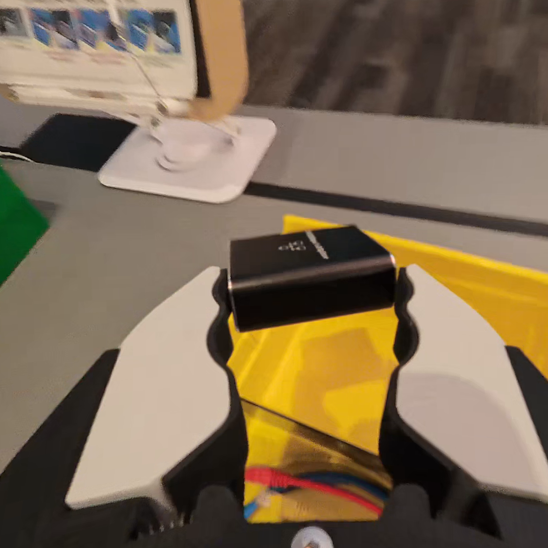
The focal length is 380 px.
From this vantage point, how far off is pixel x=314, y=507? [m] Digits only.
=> 0.265
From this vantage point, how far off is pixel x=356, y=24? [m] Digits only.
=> 2.170
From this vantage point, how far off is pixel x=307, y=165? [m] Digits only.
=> 0.495
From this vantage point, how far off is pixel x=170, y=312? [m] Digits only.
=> 0.107
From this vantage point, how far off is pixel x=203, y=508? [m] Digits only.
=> 0.058
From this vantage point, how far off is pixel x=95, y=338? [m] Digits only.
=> 0.417
